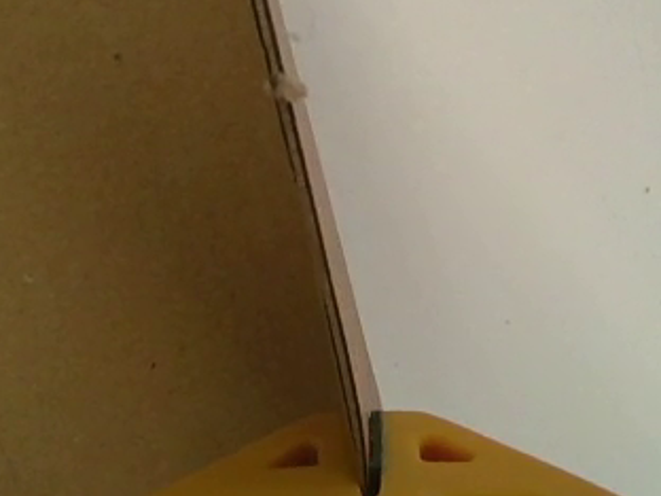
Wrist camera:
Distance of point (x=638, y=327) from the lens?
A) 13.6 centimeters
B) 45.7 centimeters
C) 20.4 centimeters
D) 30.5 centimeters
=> D) 30.5 centimeters
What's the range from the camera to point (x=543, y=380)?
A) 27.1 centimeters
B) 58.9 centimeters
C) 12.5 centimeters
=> A) 27.1 centimeters
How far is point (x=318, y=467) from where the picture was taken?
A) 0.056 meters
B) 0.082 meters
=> B) 0.082 meters
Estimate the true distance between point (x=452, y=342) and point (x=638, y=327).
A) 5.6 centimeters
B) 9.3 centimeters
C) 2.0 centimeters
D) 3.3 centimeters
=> B) 9.3 centimeters
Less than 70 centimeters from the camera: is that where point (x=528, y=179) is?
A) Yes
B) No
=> A) Yes
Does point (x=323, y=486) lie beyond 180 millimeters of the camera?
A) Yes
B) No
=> B) No
